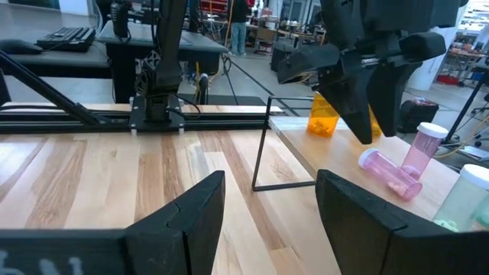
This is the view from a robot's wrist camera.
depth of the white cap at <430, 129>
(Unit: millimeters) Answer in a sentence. Seen from the camera, the white cap at <430, 129> lies at a depth of 264 mm.
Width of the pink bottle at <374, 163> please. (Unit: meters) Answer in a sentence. Side to side, the width of the pink bottle at <374, 163> is about 0.026 m.
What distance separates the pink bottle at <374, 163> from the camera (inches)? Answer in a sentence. The pink bottle at <374, 163> has a depth from the camera of 11.2 in.
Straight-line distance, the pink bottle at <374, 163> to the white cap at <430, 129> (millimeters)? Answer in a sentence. Measured in 3D, the distance from the pink bottle at <374, 163> to the white cap at <430, 129> is 66 mm.
